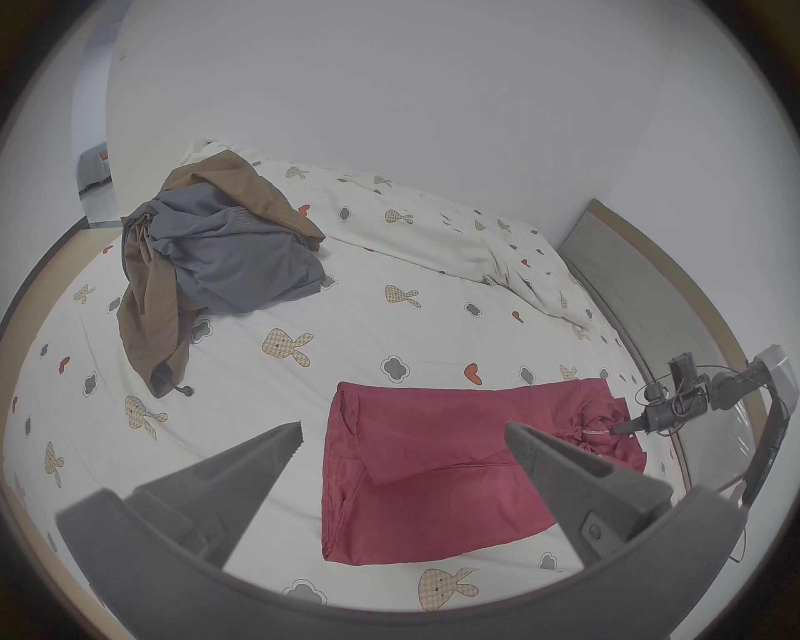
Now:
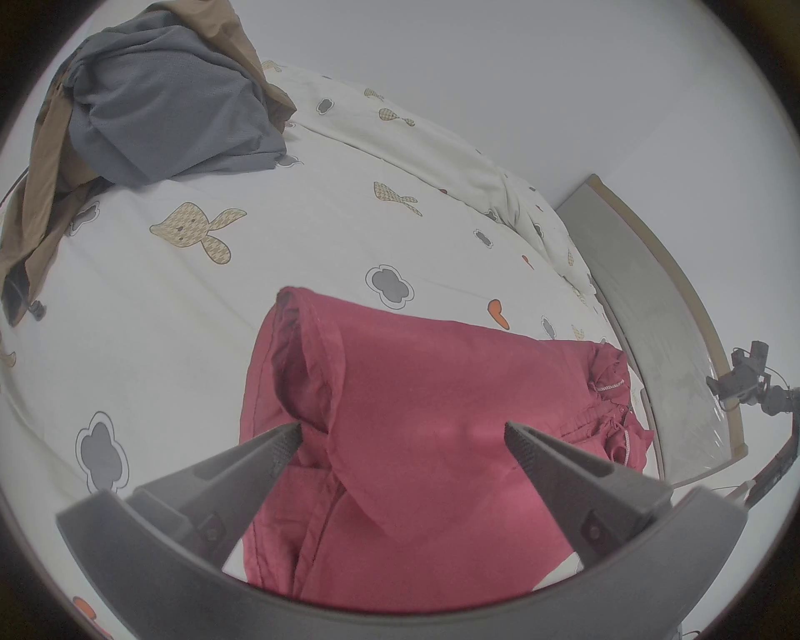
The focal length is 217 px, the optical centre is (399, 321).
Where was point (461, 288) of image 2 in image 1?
[444, 360]
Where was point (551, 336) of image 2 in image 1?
[527, 383]
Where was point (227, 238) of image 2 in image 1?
[305, 352]
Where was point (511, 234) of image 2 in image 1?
[504, 293]
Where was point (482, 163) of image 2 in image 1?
[471, 241]
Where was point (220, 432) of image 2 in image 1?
[316, 446]
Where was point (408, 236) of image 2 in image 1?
[408, 329]
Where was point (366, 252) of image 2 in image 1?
[381, 349]
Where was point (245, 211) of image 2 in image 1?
[310, 331]
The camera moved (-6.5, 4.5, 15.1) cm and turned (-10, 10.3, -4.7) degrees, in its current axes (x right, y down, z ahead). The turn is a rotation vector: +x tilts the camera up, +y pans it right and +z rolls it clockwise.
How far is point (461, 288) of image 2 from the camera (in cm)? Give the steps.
Same point in image 1: (444, 360)
Lens distortion: small
Corrected for the turn = (444, 360) rotated by (10, -10.3, 4.7) degrees = (402, 323)
Disparity in x = 402 − 461 = -59 px
Pixels from centre = 402 − 399 = 3 px
Depth = (focal length × move right − pixels from centre × move ahead) / disparity = (217 × (-6.5) − 3 × 15.1) / (-59) = (-1410.5 − 45.3) / (-59) = -1455.8 / (-59) = 24.7 cm
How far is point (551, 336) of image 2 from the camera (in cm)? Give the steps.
Same point in image 1: (527, 383)
Lens distortion: too large to triangulate
Estimated depth ≈ 30.6 cm
